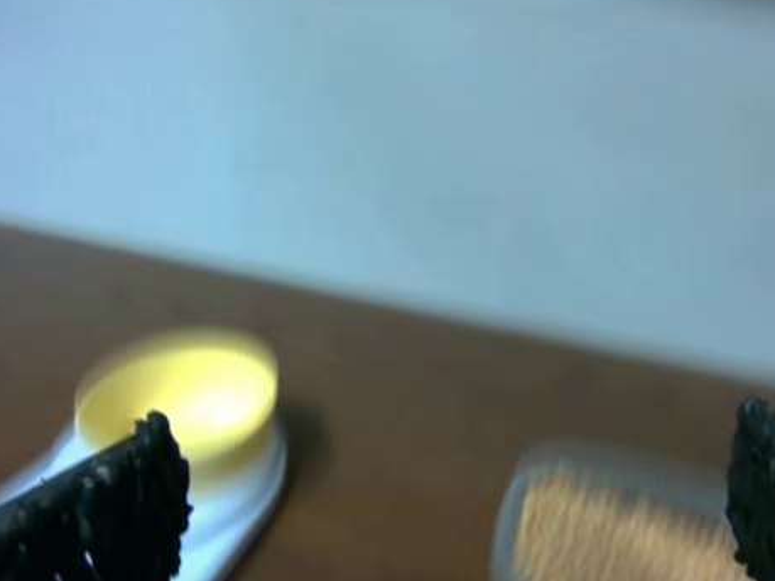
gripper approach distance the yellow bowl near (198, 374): 10 inches
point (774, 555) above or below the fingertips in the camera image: below
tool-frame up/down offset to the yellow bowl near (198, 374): down: 6 inches
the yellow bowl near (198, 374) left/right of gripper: left
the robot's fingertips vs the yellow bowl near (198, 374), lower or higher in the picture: lower
